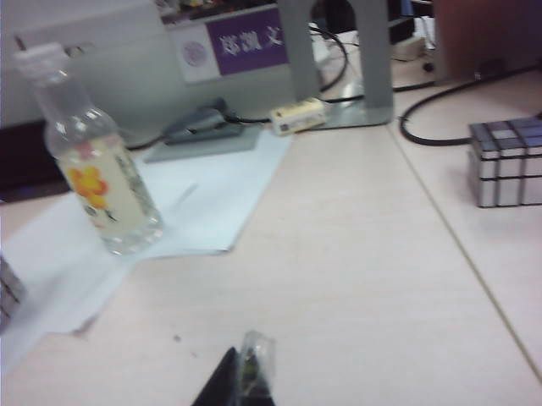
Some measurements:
What's the distance from my viewpoint to point (291,71) (inches)?
Answer:
about 24.1 in
I need to know which of point (158,194) and point (203,145) is farther from the camera.
Answer:
point (203,145)
Distance from camera: which is greater, point (86,288) or point (497,382)?
Answer:
point (86,288)
